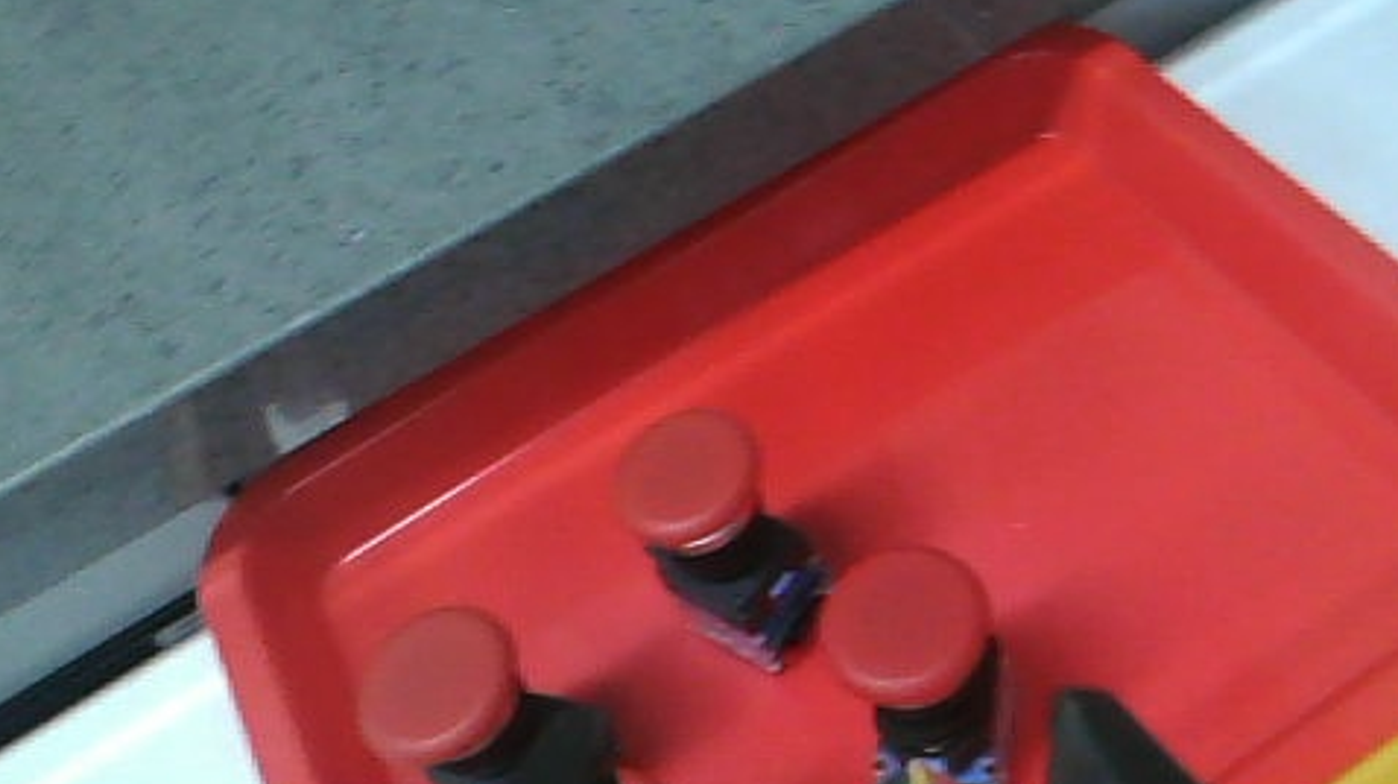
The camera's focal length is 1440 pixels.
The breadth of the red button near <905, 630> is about 4 cm.
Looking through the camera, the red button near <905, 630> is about 31 cm away.
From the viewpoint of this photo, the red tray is 45 cm away.
